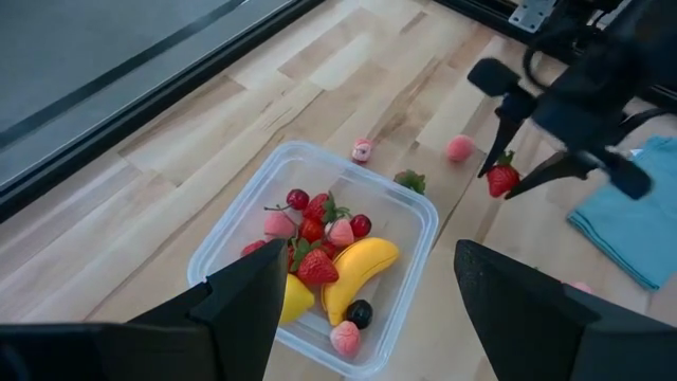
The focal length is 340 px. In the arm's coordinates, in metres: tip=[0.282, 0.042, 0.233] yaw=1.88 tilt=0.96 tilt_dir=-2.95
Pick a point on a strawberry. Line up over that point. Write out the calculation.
Strawberry: pixel (504, 181)
Where the gripper would land: (312, 360)
Offset right in the picture ≈ 0.190 m
Offset up in the picture ≈ 0.171 m
Picture right, in the arm's axes = (cos(yaw), sin(yaw)) = (cos(1.88), sin(1.88)) = (-0.304, 0.953)
Picture up, in the arm's axes = (-sin(yaw), cos(yaw)) = (-0.953, -0.304)
Move = offset right × picture right + offset up × picture up = 0.190 × (-0.304, 0.953) + 0.171 × (-0.953, -0.304) = (-0.221, 0.129) m
New position = tip + move = (0.282, 0.042) + (-0.221, 0.129) = (0.061, 0.171) m
Distance to move = √((-0.221)² + 0.129²) = 0.256 m
Lined up before the move (within 0.02 m)? 0.256 ≥ 0.02, so no
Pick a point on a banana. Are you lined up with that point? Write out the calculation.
Banana: pixel (358, 272)
Where the gripper would land: (312, 360)
Offset right in the picture ≈ 0.044 m
Offset up in the picture ≈ 0.089 m
Picture right, in the arm's axes = (cos(yaw), sin(yaw)) = (cos(1.88), sin(1.88)) = (-0.304, 0.953)
Picture up, in the arm's axes = (-sin(yaw), cos(yaw)) = (-0.953, -0.304)
Move = offset right × picture right + offset up × picture up = 0.044 × (-0.304, 0.953) + 0.089 × (-0.953, -0.304) = (-0.098, 0.015) m
New position = tip + move = (0.282, 0.042) + (-0.098, 0.015) = (0.184, 0.057) m
Distance to move = √((-0.098)² + 0.015²) = 0.099 m
Lined up (within 0.02 m)? 0.099 ≥ 0.02, so no
